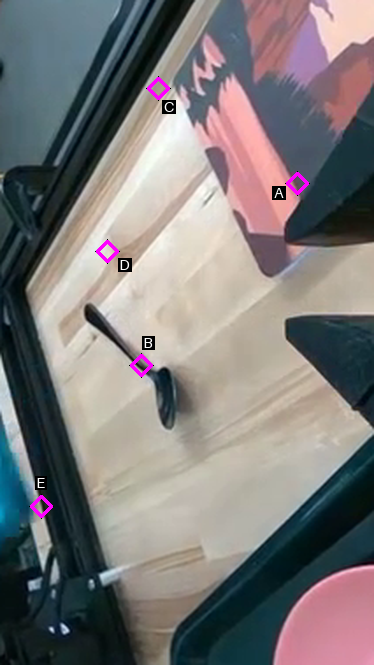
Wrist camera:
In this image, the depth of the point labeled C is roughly 386 millimeters.
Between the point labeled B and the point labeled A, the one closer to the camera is the point labeled A.
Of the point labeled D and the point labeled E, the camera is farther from the point labeled E.
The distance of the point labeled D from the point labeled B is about 100 millimeters.
